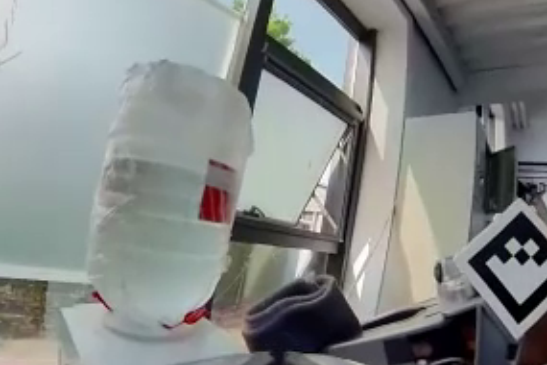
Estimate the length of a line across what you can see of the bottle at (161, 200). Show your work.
Actual size ≈ 23.3 cm
Edge pixels: (99, 186), (232, 216)
Size in the image = √((232 − 99)² + (216 − 186)²) = 136 px
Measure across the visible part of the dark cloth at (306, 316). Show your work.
Actual size ≈ 8.3 cm
Edge pixels: (247, 340), (347, 300)
Size in the image = √((347 − 247)² + (340 − 300)²) = 108 px
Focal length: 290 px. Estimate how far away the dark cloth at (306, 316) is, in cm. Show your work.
Distance from the camera = focal length × actual size ÷ size in the image = 290 × 8.3 ÷ 108 = 22.3 cm
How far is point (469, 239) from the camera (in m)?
1.264
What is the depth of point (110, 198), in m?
0.428
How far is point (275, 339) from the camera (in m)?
0.203
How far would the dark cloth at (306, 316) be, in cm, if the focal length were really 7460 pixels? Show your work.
Distance from the camera = focal length × actual size ÷ size in the image = 7460 × 8.3 ÷ 108 = 573.3 cm
